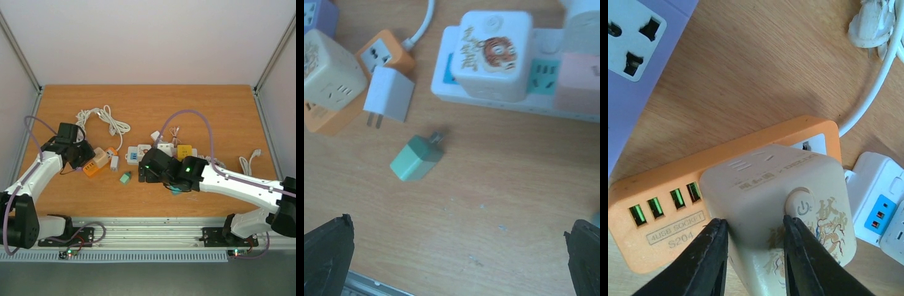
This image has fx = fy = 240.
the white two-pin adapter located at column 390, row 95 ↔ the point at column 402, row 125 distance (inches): 1.9
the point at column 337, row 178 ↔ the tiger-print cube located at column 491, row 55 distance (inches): 10.1
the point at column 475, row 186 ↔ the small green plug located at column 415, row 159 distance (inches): 2.8
